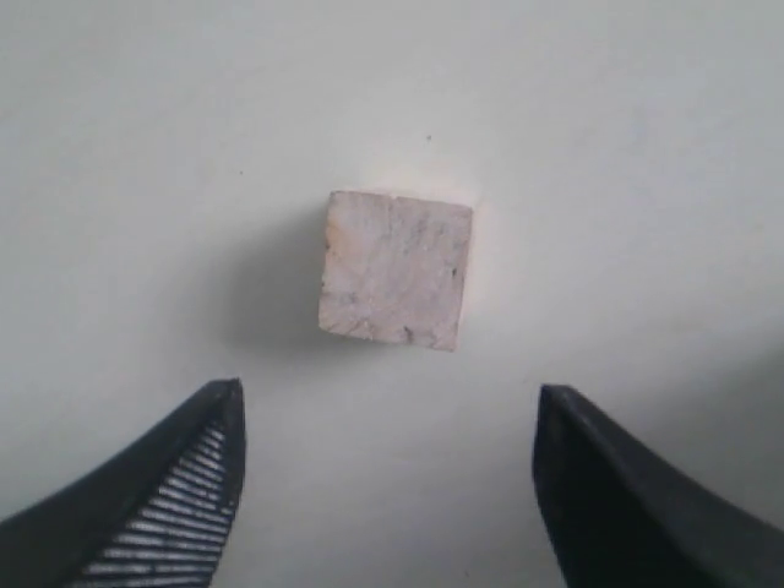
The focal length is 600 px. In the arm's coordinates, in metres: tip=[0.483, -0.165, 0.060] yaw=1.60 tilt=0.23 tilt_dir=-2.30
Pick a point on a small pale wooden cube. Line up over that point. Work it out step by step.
Small pale wooden cube: pixel (396, 263)
Going straight down, the gripper lands at: (421, 359)
Error right in the picture: about -0.007 m
Error up in the picture: about 0.025 m
Picture right, in the arm's axes = (cos(yaw), sin(yaw)) = (cos(1.60), sin(1.60)) = (-0.029, 1.000)
Picture up, in the arm's axes = (-sin(yaw), cos(yaw)) = (-1.000, -0.029)
Move = error right * picture right + error up * picture up = -0.007 * (-0.029, 1.000) + 0.025 * (-1.000, -0.029) = (-0.025, -0.008) m
New position = tip + move = (0.483, -0.165) + (-0.025, -0.008) = (0.458, -0.173) m
Length of the move = sqrt((-0.025)^2 + (-0.008)^2) = 0.026 m
Already lined up (within 0.02 m)? 0.026 >= 0.02, so no
